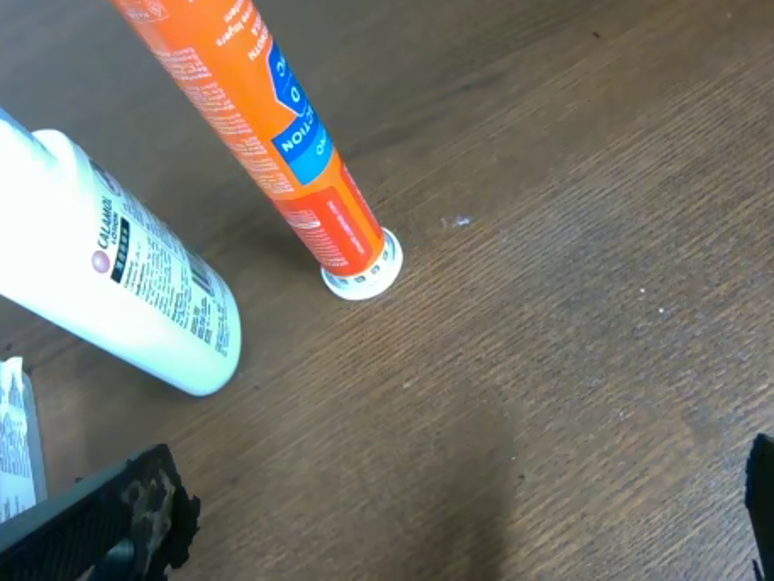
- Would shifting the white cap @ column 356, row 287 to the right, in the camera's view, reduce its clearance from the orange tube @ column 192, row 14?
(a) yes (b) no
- (b)
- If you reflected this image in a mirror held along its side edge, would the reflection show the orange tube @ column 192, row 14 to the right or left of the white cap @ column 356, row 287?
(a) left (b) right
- (b)
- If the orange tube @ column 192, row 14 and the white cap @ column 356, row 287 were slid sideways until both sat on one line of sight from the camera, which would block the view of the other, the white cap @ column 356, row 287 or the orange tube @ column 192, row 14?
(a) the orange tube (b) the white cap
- (a)
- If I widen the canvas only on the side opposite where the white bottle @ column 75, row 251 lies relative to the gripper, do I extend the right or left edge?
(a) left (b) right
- (b)
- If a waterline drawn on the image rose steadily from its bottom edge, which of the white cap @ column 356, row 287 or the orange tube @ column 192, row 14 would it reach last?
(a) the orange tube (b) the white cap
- (a)
